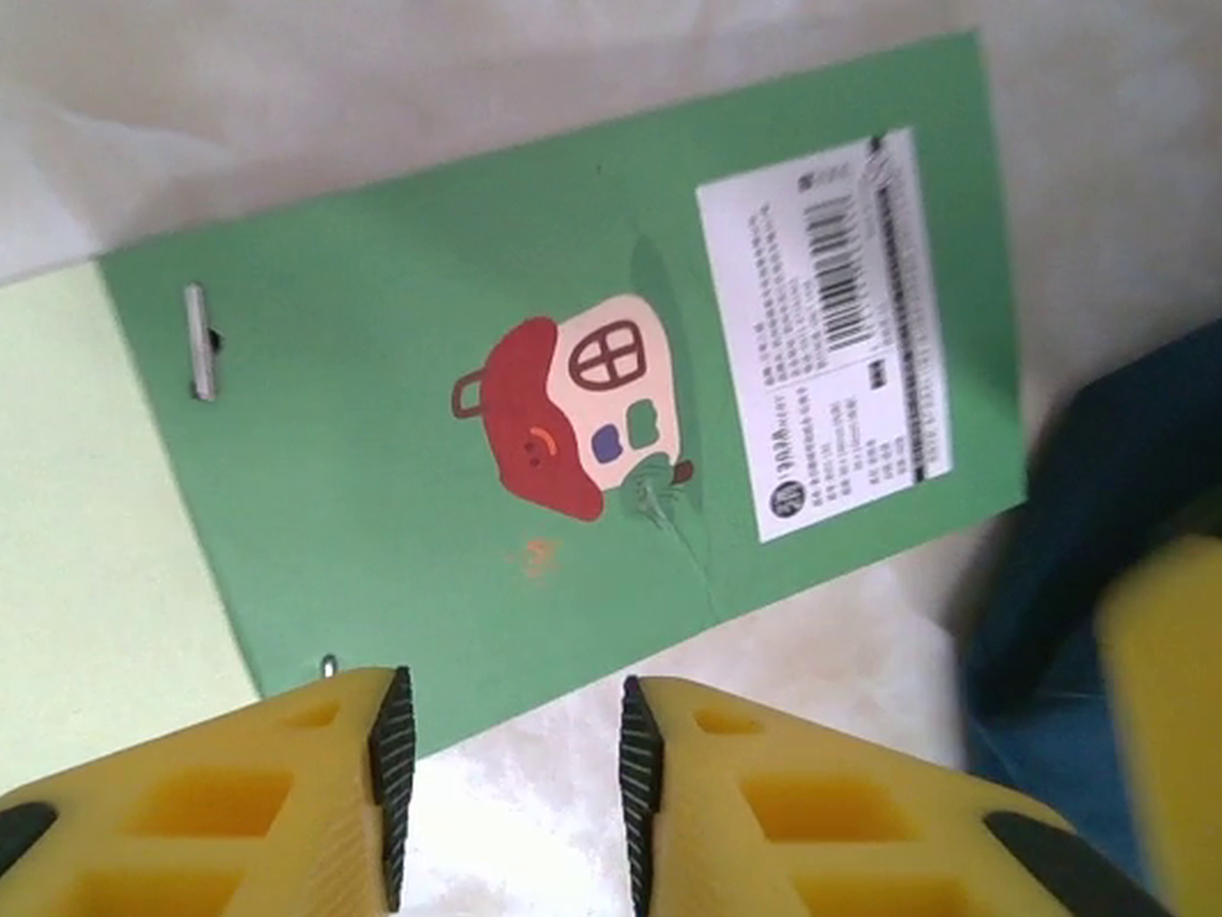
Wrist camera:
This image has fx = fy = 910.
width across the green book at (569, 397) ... 9 centimeters
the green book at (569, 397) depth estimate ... 14 centimeters
